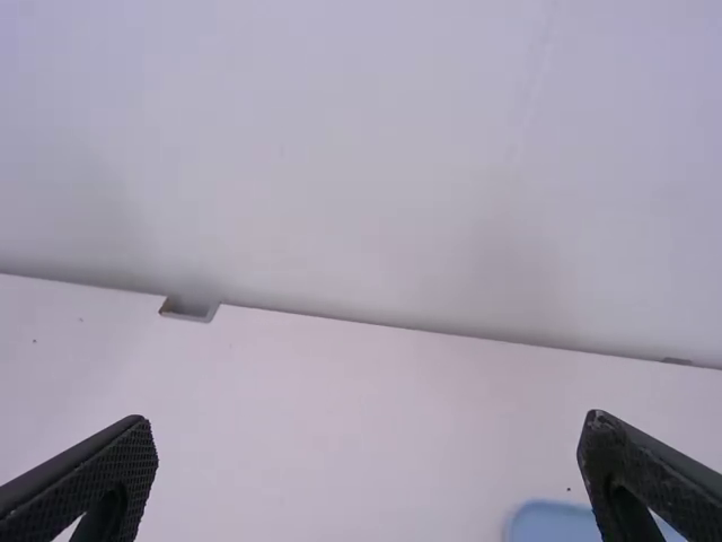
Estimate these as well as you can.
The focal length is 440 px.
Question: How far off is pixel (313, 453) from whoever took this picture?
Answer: 40.1 cm.

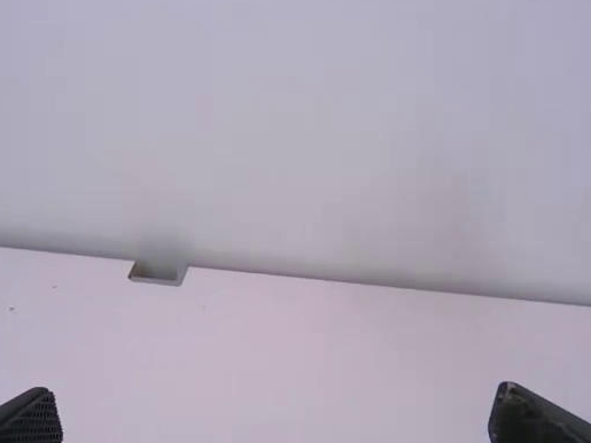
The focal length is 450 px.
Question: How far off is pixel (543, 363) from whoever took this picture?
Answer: 44.1 cm.

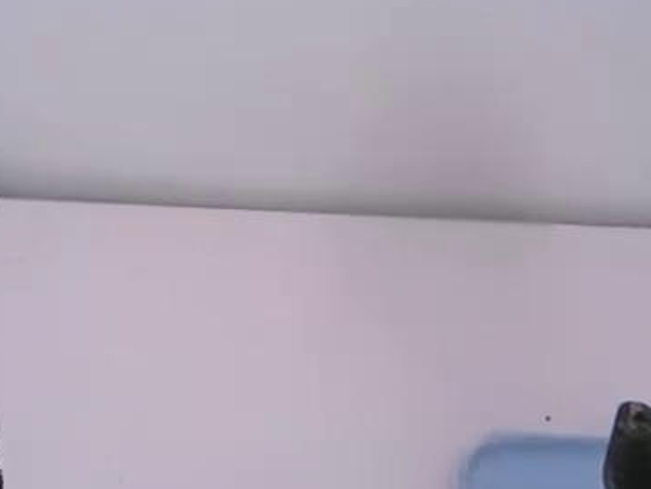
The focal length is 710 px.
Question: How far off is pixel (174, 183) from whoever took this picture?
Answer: 53.9 cm.

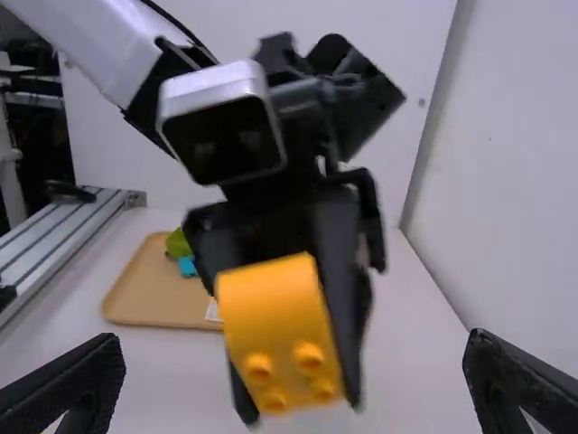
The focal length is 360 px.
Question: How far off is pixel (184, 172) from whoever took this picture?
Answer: 80.8 cm.

